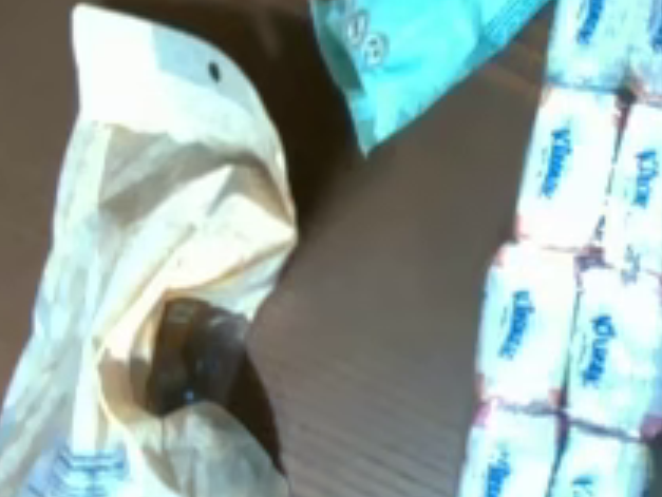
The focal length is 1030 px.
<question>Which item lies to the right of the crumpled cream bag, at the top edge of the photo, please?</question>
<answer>A teal packet lies to the right of the cream bag, at the top edge.</answer>
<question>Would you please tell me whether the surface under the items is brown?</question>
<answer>Yes, it is brown.</answer>
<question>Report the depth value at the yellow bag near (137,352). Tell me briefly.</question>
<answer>15.6 in.</answer>
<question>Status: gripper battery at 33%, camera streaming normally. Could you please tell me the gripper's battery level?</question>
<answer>The gripper battery is at 33%.</answer>
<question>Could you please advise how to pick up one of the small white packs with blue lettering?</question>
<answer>Grip it gently, without squashing it.</answer>
